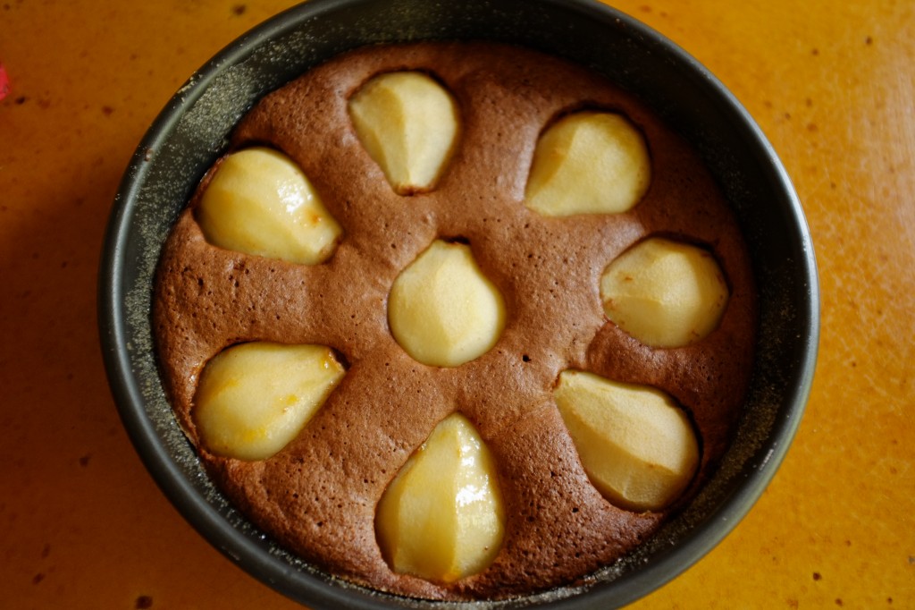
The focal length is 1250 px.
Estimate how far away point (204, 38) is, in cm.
59.4
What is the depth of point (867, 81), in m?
0.598
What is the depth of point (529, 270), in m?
0.505
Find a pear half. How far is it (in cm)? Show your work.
Pixel: (443, 507)
Endpoints: (426, 579), (465, 418)
Span in pixels = √((465 − 426)² + (579 − 418)²) = 166 px
True span ≈ 6.4 cm
Depth = focal length × true span / span in pixels = 1250 × 6.4 / 166 = 48.2 cm
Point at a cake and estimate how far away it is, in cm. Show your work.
Pixel: (515, 308)
Endpoints: (153, 312), (752, 326)
Span in pixels = √((752 − 153)² + (326 − 312)²) = 599 px
True span ≈ 24.2 cm
Depth = focal length × true span / span in pixels = 1250 × 24.2 / 599 = 50.5 cm
